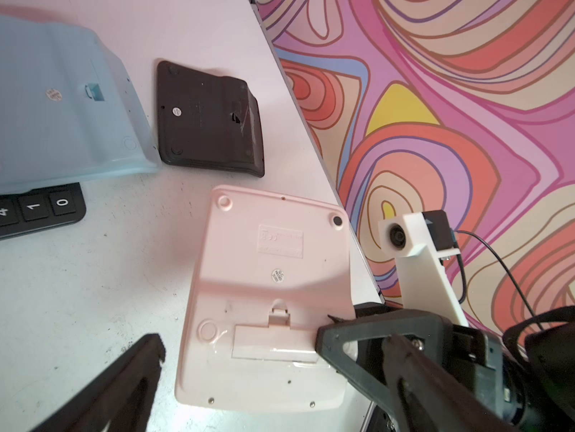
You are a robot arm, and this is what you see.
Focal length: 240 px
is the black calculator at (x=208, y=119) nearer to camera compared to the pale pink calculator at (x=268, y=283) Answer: No.
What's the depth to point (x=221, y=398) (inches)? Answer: 5.7 inches.
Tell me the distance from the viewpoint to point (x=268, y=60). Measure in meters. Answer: 0.412 meters.
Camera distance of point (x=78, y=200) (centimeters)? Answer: 19.0 centimeters.
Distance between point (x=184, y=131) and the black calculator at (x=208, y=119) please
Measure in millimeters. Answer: 35 millimeters.
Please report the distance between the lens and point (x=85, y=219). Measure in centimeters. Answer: 20.1 centimeters.
